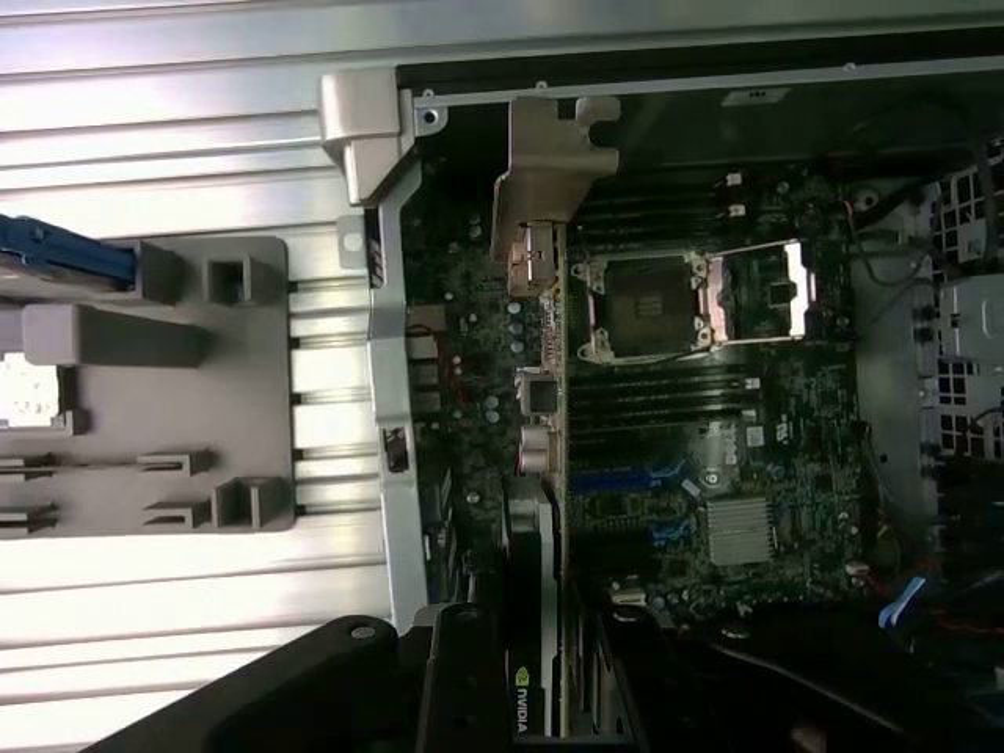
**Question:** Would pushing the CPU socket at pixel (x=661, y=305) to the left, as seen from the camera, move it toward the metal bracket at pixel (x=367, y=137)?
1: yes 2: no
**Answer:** 1

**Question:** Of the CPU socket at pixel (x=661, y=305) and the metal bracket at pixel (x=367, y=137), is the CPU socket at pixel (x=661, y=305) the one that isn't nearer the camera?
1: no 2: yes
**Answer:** 2

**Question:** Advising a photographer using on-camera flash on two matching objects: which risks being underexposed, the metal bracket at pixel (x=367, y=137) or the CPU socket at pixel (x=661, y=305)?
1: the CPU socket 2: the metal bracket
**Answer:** 1

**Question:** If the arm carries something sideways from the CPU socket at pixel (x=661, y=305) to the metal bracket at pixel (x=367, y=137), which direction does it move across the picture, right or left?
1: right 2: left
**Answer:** 2

